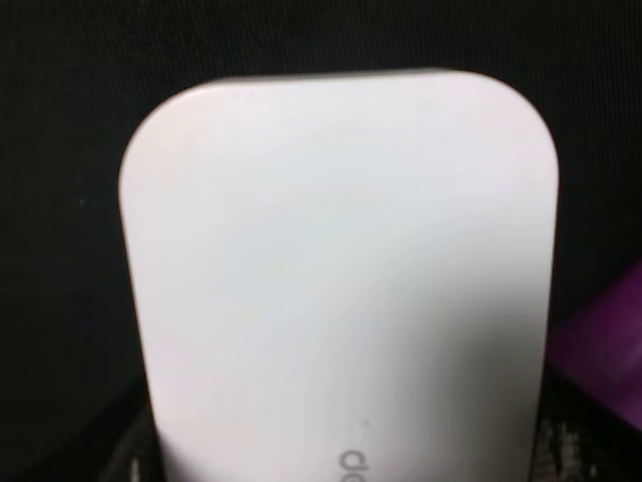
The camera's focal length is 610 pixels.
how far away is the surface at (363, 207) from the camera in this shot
86 millimetres.
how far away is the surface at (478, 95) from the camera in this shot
81 millimetres.
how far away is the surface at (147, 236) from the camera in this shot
87 millimetres.
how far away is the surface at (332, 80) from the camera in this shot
80 millimetres.
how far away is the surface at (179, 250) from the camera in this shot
88 millimetres.
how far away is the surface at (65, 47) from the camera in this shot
200 millimetres.
